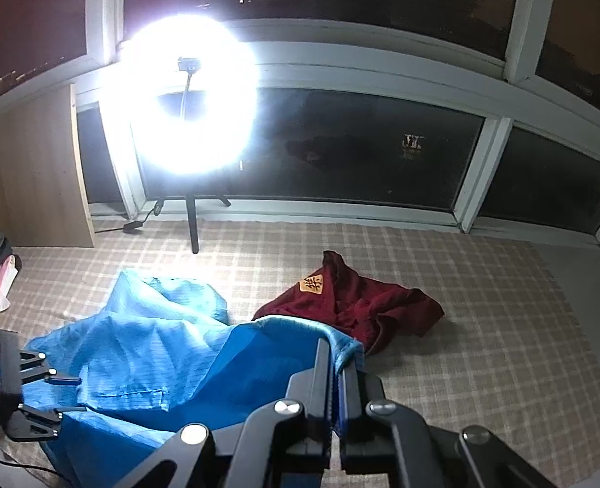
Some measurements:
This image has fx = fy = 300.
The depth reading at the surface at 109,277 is 57.2 cm.
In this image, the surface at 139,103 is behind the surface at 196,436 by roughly 43.2 cm.
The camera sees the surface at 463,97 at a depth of 49.1 cm.
